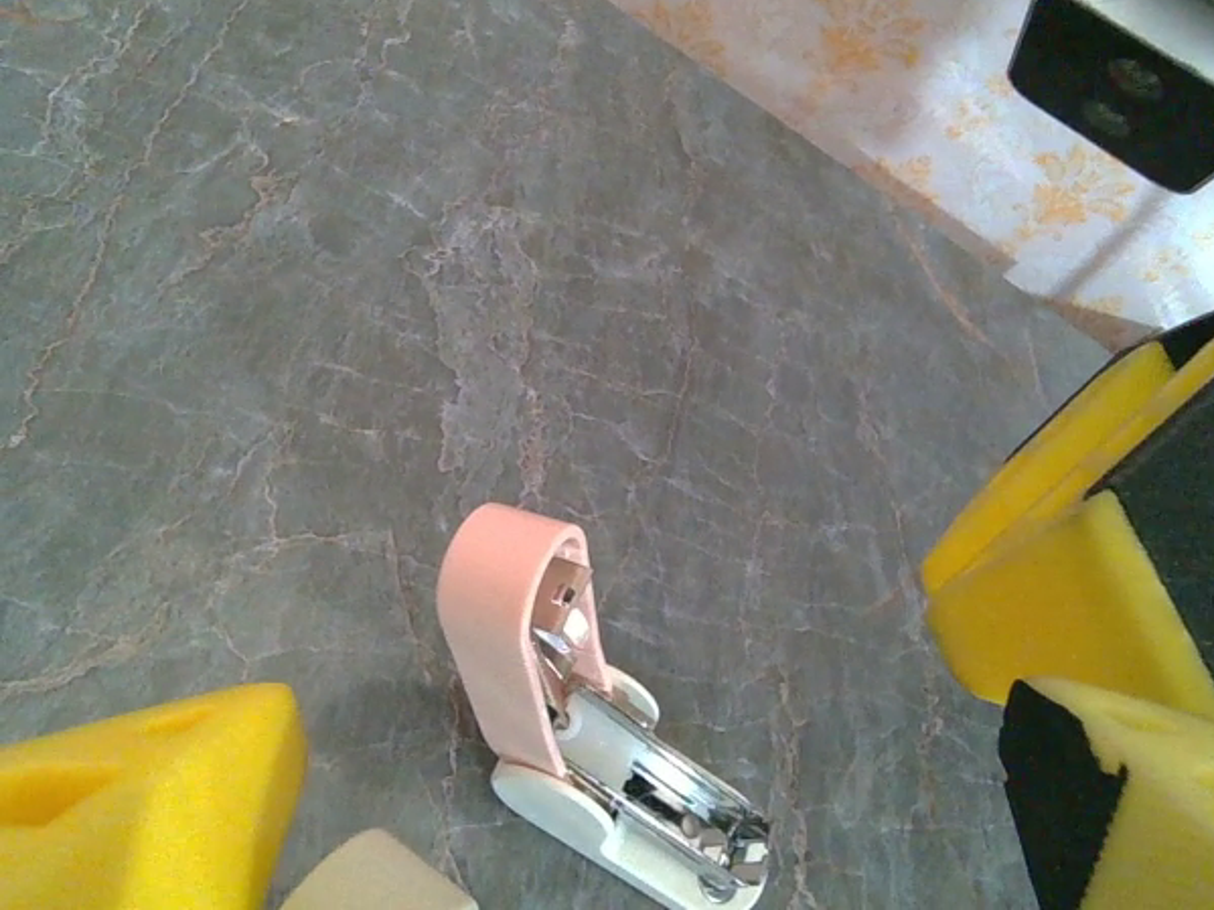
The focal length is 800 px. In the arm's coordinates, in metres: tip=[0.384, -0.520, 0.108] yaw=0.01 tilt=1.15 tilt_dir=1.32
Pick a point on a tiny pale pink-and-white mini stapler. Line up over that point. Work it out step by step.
Tiny pale pink-and-white mini stapler: pixel (582, 769)
Spot straight below the gripper: (439, 829)
Gap right in the picture ~ 0.020 m
Gap up in the picture ~ 0.009 m
Picture right, in the arm's axes = (cos(yaw), sin(yaw)) = (cos(0.01), sin(0.01)) = (1.000, 0.010)
Picture up, in the arm's axes = (-sin(yaw), cos(yaw)) = (-0.010, 1.000)
Move = gap right * picture right + gap up * picture up = 0.020 * (1.000, 0.010) + 0.009 * (-0.010, 1.000) = (0.020, 0.009) m
Target = tip + move = (0.384, -0.520) + (0.020, 0.009) = (0.404, -0.511) m
Distance to move = sqrt(0.020**2 + 0.009**2) = 0.022 m
Lined up before moving (within 0.02 m)? 0.022 >= 0.02, so no
